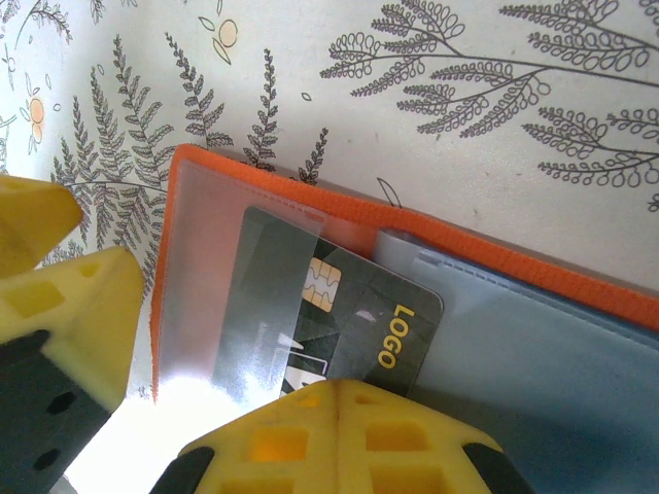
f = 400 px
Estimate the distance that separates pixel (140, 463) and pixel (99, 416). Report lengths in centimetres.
9.4 centimetres
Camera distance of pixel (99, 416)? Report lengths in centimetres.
10.3 centimetres
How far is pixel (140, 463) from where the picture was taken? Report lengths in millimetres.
176 millimetres
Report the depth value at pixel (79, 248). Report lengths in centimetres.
17.8 centimetres
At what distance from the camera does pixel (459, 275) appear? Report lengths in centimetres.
7.9 centimetres
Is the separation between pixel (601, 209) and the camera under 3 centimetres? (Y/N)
N
